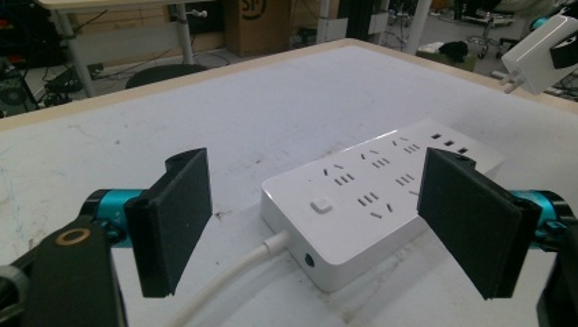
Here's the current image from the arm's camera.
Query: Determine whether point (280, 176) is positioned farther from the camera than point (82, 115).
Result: No
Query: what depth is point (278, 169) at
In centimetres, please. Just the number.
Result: 28.4
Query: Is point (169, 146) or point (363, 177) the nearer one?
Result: point (363, 177)
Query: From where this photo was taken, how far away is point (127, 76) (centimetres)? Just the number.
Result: 203.5
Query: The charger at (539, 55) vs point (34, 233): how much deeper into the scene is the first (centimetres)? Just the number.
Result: 4.3
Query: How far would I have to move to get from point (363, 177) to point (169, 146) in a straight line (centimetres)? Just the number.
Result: 19.7
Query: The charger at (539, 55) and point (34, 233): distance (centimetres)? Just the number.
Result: 42.4
